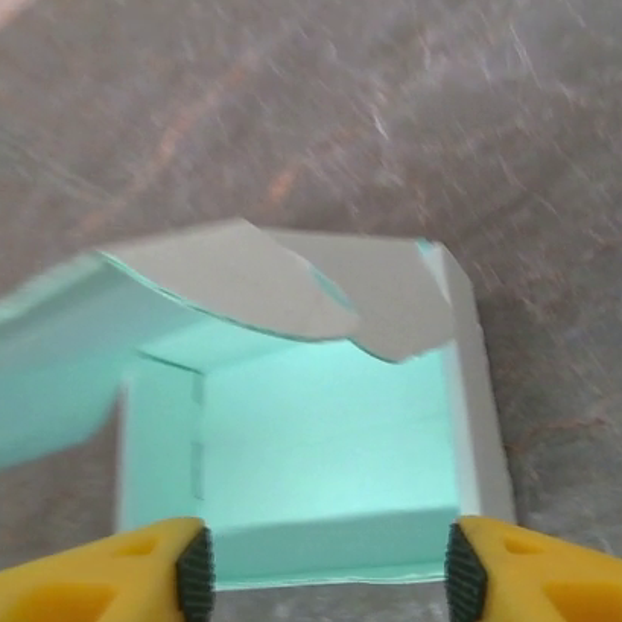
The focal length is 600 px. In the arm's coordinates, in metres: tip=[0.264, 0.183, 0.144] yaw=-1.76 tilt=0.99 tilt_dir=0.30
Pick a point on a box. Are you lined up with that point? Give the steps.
Box: at (321, 461)
Spot straight below the gripper: (559, 546)
Offset right in the image ≈ -0.091 m
Offset up in the image ≈ 0.034 m
Image right, in the arm's axes = (cos(yaw), sin(yaw)) = (cos(-1.76), sin(-1.76)) = (-0.188, -0.982)
Image up, in the arm's axes = (-sin(yaw), cos(yaw)) = (0.982, -0.188)
Move = offset right × image right + offset up × image up = -0.091 × (-0.188, -0.982) + 0.034 × (0.982, -0.188) = (0.050, 0.083) m
Target = tip + move = (0.264, 0.183) + (0.050, 0.083) = (0.314, 0.266) m
Distance to move = √(0.050² + 0.083²) = 0.097 m
Lined up (within 0.02 m)? 0.097 ≥ 0.02, so no
